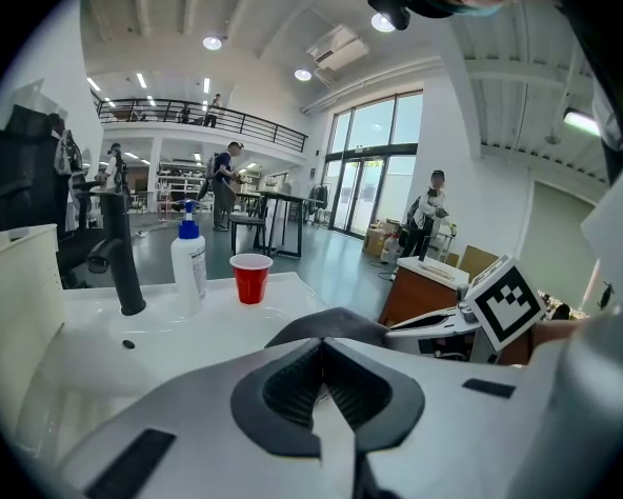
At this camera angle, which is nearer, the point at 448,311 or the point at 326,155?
the point at 448,311

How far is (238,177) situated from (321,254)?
6.402 ft

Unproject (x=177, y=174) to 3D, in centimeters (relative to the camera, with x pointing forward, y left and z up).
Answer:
(404.0, 433.1, 247.5)

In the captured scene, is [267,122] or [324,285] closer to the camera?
[324,285]

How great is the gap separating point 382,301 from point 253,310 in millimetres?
1401

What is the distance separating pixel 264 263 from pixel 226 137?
5.93 m

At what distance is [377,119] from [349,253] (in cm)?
414.5

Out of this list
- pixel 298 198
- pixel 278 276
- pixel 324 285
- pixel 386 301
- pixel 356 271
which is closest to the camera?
pixel 278 276

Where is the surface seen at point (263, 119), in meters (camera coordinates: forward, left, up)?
(4.674, 1.712, 4.616)

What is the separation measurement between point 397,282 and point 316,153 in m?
5.79

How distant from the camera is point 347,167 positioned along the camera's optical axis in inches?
183.60

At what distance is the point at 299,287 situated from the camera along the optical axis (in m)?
0.36

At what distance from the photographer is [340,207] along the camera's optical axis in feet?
16.35

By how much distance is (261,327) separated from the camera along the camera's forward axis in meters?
0.23

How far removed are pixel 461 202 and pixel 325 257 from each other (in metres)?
2.76

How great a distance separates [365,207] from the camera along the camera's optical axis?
4317 mm

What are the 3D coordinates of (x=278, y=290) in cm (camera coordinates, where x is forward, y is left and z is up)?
(33.6, 7.3, -8.8)

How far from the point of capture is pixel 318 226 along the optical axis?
17.522 feet

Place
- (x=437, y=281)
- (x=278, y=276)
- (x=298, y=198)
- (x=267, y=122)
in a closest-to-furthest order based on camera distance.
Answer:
(x=278, y=276), (x=437, y=281), (x=298, y=198), (x=267, y=122)

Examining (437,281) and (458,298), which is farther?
(437,281)

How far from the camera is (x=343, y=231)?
4868 millimetres

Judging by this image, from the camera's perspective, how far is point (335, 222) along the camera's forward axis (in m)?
5.18

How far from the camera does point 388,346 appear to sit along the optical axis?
18.3cm
